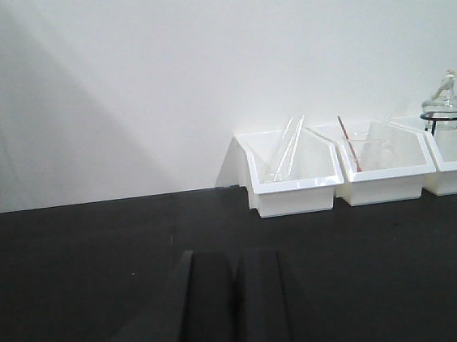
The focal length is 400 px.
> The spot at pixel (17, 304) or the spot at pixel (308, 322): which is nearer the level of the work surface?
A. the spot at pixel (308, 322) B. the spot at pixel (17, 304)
B
